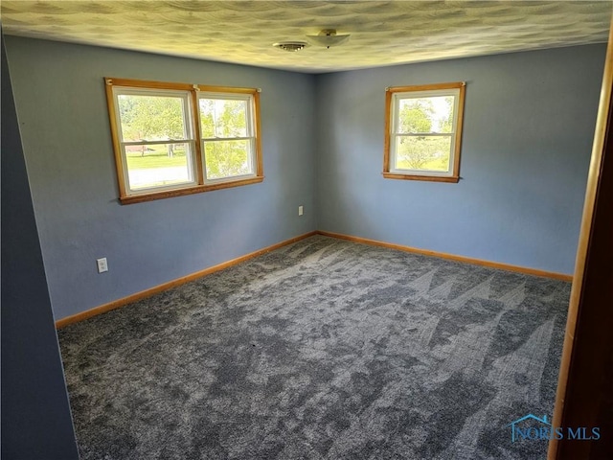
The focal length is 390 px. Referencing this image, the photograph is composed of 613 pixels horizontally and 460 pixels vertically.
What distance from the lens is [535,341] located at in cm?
291

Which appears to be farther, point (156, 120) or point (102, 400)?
point (156, 120)

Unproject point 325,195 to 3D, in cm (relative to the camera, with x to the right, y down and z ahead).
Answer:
(28, -52, 568)

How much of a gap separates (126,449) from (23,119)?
2.43 metres

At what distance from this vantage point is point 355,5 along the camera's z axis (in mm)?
2033

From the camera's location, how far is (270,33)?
269cm

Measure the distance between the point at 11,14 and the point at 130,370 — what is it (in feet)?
7.38

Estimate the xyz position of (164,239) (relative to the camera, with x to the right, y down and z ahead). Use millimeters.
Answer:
(-1435, 92, 3887)

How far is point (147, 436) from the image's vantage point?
2.07 meters

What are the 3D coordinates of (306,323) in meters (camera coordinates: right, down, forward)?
(0.00, 0.79, 3.24)

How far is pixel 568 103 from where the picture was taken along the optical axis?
12.2 feet

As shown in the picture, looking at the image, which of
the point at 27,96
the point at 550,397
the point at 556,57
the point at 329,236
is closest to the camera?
the point at 550,397

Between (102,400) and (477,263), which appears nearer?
(102,400)

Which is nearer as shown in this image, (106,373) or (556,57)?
(106,373)

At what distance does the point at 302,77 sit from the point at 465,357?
13.1ft

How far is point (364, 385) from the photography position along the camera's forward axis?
96.3 inches

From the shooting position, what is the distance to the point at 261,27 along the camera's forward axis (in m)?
2.50

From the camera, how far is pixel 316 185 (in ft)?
18.7

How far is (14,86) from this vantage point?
9.09 ft

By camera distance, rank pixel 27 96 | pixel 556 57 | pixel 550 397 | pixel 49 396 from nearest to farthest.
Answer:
pixel 49 396 → pixel 550 397 → pixel 27 96 → pixel 556 57

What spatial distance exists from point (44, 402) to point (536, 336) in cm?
316

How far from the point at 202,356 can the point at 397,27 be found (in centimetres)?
266

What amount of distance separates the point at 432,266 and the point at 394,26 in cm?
276
